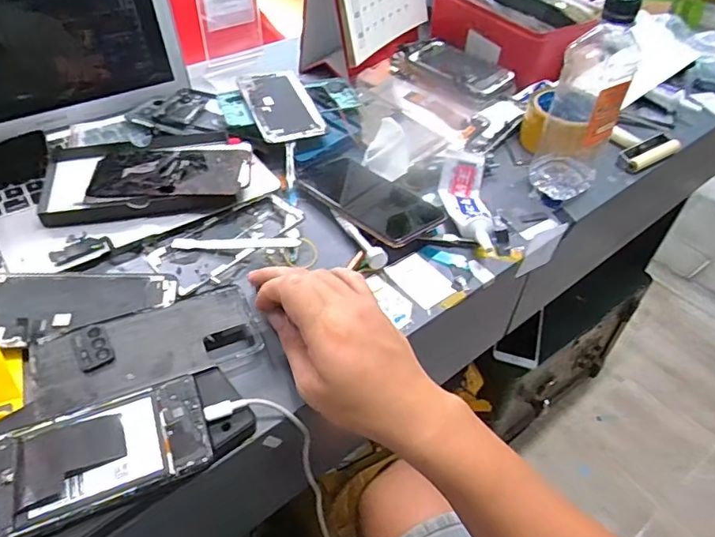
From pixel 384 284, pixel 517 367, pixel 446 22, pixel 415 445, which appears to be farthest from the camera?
pixel 517 367

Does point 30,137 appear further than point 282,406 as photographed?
Yes

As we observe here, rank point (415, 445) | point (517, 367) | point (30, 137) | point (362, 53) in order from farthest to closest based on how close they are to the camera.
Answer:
point (517, 367), point (362, 53), point (30, 137), point (415, 445)

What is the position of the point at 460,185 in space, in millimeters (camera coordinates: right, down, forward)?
(110, -87, 545)

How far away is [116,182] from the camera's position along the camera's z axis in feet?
1.670

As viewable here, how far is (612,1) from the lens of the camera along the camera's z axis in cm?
45.7

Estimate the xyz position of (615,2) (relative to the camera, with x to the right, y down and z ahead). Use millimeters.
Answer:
(229, -236, 456)

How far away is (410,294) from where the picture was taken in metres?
0.456

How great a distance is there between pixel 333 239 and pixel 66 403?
0.262 m

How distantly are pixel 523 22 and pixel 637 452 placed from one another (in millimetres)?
943

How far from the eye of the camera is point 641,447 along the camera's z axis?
1132mm

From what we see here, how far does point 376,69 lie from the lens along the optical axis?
0.718m

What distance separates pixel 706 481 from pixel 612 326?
1.338 feet

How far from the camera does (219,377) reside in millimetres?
377

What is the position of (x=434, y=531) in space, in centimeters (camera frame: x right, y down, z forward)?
(7.5, 25.7, 49.7)

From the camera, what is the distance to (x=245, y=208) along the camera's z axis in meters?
0.526

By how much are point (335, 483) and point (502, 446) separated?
1.476ft

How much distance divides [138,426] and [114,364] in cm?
6.2

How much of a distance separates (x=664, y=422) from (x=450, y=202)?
0.982 m

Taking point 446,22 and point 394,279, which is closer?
point 394,279

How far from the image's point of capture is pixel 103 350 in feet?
1.251

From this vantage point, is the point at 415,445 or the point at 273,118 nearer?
the point at 415,445

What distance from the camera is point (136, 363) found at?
14.83 inches
